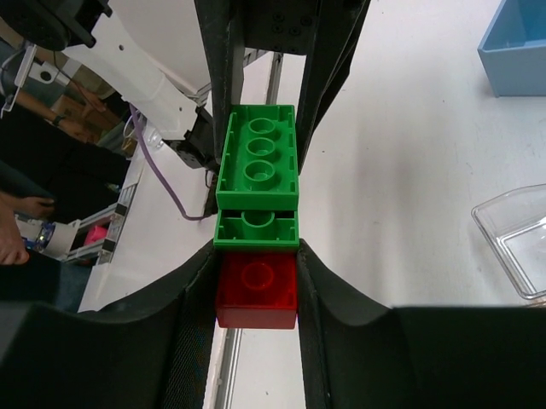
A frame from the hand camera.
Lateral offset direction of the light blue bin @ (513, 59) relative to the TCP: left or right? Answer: right
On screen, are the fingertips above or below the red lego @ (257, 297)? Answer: Above.
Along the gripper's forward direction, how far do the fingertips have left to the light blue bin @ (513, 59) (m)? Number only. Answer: 0.224
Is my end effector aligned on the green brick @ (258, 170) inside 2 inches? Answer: Yes.
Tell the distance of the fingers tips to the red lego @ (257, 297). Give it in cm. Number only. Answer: 3.0
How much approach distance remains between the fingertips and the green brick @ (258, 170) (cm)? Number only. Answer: 1.9
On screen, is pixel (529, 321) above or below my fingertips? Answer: Below.
